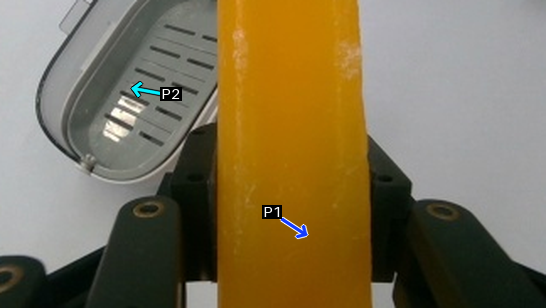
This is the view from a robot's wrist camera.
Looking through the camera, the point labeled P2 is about 20.1 centimetres away.
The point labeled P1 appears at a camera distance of 6.8 centimetres.
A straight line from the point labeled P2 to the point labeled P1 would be 16.5 centimetres long.
